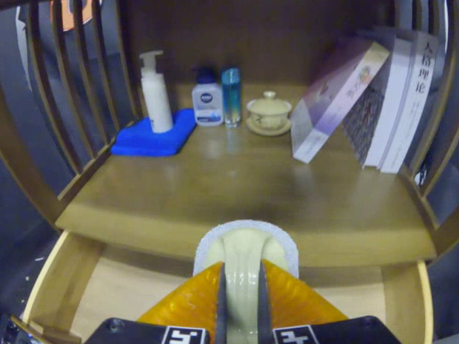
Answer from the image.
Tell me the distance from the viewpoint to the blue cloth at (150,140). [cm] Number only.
39.7
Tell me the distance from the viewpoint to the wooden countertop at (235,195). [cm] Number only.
31.7
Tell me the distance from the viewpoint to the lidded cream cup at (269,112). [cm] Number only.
39.7
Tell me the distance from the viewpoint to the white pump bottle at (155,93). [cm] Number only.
39.6
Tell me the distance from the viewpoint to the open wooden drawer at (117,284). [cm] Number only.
30.5
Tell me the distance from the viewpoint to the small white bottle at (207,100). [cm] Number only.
43.9
